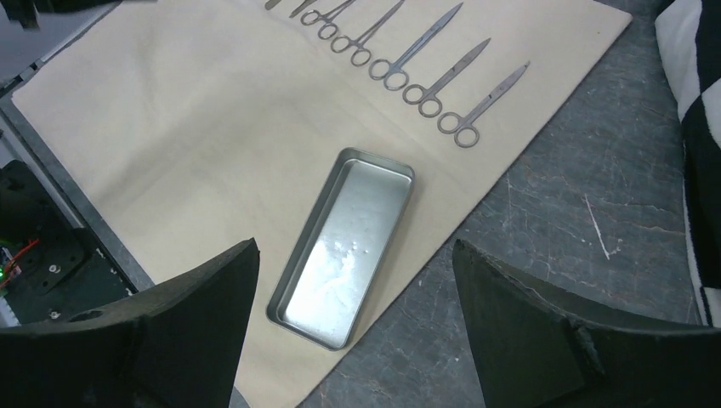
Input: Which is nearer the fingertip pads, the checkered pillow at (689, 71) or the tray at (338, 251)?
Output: Looks like the tray.
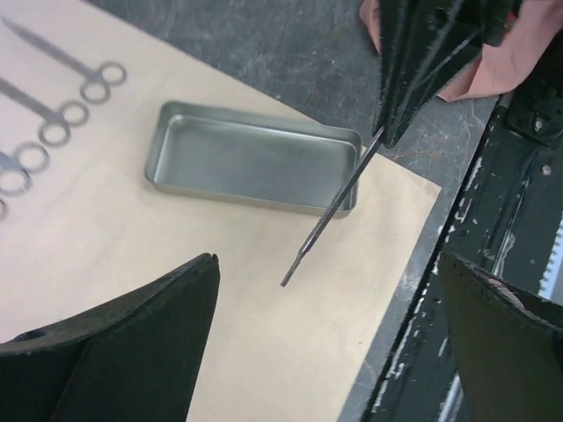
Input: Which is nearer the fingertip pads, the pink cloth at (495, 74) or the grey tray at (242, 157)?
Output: Looks like the grey tray.
